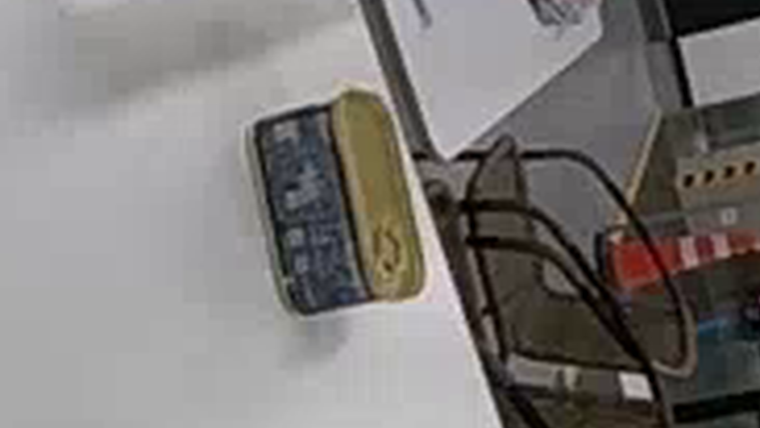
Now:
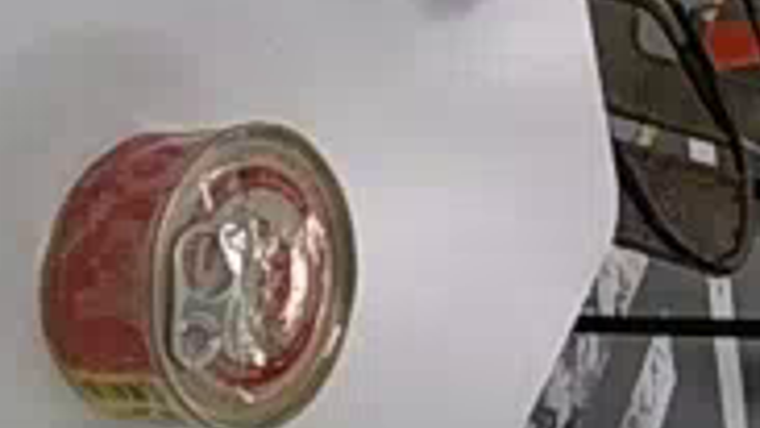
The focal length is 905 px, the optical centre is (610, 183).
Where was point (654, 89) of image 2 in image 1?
[564, 328]
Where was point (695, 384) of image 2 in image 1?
out of view
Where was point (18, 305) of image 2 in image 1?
out of view
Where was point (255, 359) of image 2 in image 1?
out of view
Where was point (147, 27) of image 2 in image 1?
out of view
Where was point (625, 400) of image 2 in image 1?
out of view
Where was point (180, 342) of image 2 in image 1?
out of view
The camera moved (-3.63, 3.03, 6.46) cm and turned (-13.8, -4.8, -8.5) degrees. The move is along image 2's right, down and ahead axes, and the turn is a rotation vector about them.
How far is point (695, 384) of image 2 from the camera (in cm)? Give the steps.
Match in image 1: out of view, so can't triangulate
Depth by eye ≈ 401.9 cm
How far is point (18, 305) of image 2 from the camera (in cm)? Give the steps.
Match in image 1: out of view, so can't triangulate
Depth by eye ≈ 19.0 cm
